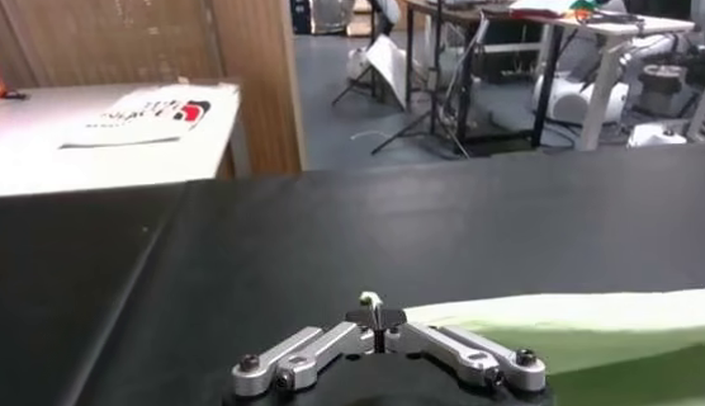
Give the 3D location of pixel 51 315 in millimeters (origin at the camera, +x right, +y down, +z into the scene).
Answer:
(-267, 99, 366)

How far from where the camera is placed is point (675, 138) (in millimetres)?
1802

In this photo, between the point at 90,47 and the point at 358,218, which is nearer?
the point at 358,218

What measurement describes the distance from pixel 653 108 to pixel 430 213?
10.598ft

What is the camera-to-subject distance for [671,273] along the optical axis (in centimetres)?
38.6

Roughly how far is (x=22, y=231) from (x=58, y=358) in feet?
0.784

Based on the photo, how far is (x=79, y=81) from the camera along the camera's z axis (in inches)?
46.74

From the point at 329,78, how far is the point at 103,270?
386.9cm

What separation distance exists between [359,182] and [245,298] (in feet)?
0.774

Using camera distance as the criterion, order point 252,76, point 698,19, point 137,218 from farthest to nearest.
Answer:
point 698,19
point 252,76
point 137,218

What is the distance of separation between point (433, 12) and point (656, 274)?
228.8 cm

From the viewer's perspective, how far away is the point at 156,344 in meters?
0.334

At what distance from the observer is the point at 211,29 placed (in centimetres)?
125.3

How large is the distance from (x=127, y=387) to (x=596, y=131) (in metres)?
1.948

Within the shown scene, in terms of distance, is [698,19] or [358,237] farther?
[698,19]

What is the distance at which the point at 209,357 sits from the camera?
32.1 centimetres

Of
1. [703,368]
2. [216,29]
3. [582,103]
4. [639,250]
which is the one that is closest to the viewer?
[703,368]

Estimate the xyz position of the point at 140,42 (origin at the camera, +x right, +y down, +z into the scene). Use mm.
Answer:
(-601, -453, 1195)

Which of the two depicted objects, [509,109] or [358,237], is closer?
[358,237]

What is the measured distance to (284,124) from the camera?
41.39 inches

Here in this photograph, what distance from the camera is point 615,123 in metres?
2.753

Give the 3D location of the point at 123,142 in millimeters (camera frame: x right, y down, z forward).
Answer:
(-383, -100, 702)

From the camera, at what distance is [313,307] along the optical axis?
1.195 ft
